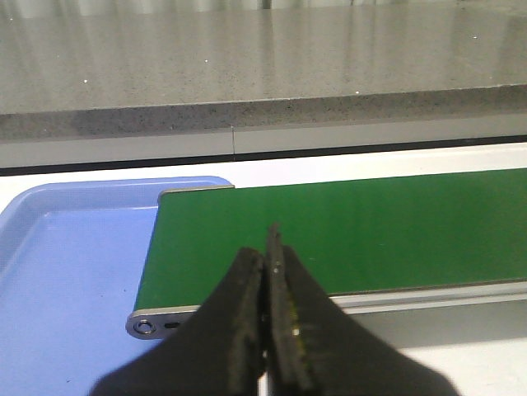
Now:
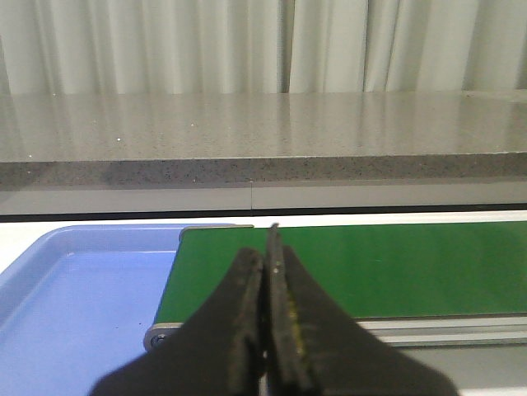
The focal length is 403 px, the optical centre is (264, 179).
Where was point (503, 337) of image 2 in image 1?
[483, 302]
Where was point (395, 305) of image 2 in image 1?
[378, 276]
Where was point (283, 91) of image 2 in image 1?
[265, 6]
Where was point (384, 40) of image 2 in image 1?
out of view
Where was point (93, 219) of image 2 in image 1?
[68, 171]
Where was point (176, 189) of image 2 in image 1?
[153, 137]
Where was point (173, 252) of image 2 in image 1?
[154, 210]
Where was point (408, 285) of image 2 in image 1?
[392, 252]
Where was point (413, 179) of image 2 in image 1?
[401, 117]
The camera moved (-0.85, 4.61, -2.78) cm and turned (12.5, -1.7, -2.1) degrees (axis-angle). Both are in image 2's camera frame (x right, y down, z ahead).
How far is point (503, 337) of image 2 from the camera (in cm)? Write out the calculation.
In image 1: (483, 302)
Lens distortion: small
With the camera's turn undone = (483, 302) rotated by (-12.5, 1.7, 2.1) degrees = (515, 420)
Parallax in y = 420 - 337 = 83 px
Pixels from centre = 420 - 179 = 241 px
Depth = (focal length * move down - pixels from centre * move ahead) / parallax = (403 * 4.61 - 241 * (-2.78)) / 83 = (1857.83 - (-669.98)) / 83 = 2527.81 / 83 = 30.5 cm
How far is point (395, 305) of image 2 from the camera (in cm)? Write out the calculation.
In image 1: (378, 276)
Lens distortion: small
With the camera's turn undone = (378, 276) rotated by (-12.5, 1.7, 2.1) degrees = (396, 382)
Parallax in y = 382 - 305 = 77 px
Pixels from centre = 382 - 179 = 203 px
Depth = (focal length * move down - pixels from centre * move ahead) / parallax = (403 * 4.61 - 203 * (-2.78)) / 77 = (1857.83 - (-564.34)) / 77 = 2422.17 / 77 = 31.5 cm
